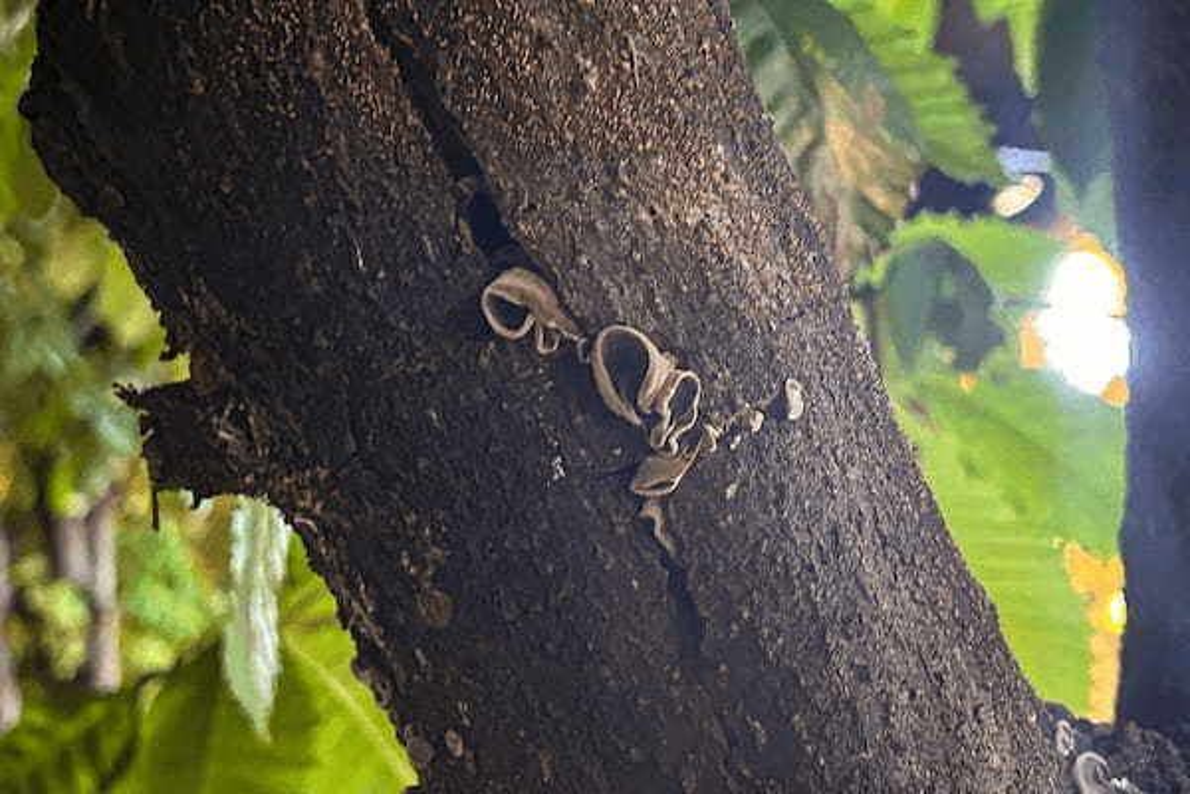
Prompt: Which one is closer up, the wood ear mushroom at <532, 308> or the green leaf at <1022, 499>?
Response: wood ear mushroom

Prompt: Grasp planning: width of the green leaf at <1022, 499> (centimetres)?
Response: 8.7

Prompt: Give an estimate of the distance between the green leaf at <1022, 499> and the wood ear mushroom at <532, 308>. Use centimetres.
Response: 47.3

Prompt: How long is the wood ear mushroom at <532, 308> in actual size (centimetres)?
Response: 2.8

